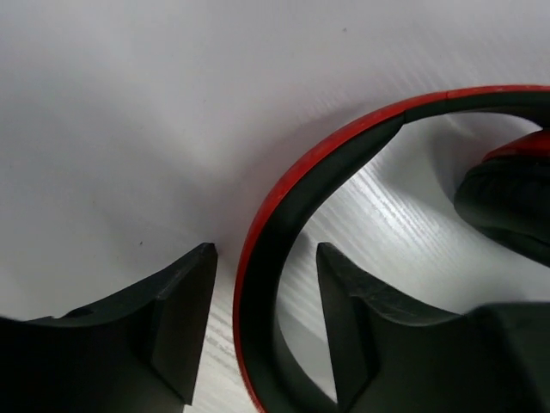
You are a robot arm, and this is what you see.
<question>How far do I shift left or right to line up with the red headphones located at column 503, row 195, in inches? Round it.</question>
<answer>Laterally, the red headphones located at column 503, row 195 lies away from the gripper tips by 3 inches to the right.</answer>
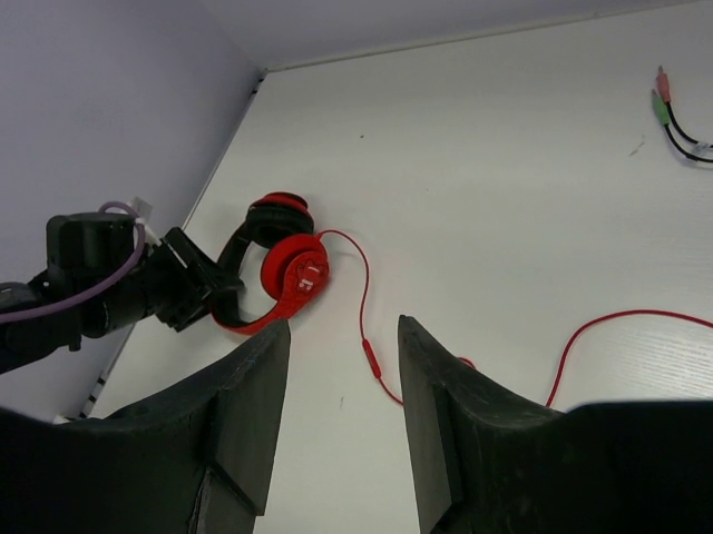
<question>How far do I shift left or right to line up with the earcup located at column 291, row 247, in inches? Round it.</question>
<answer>Laterally, the earcup located at column 291, row 247 lies away from the gripper tips by 3 inches to the left.</answer>
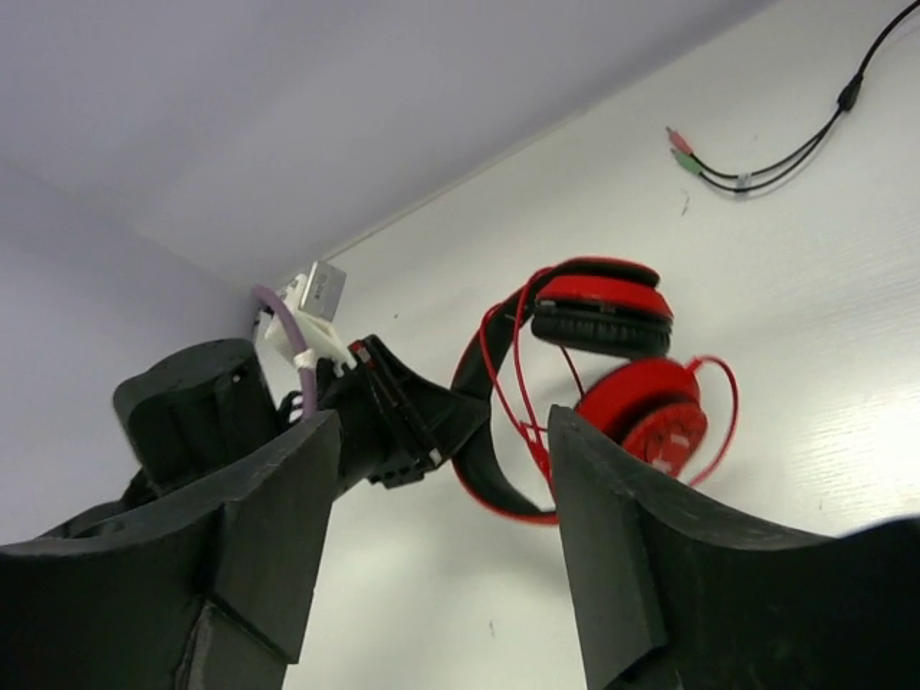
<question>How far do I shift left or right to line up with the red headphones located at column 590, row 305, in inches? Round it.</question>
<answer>Laterally, the red headphones located at column 590, row 305 lies away from the gripper tips by 3 inches to the right.</answer>
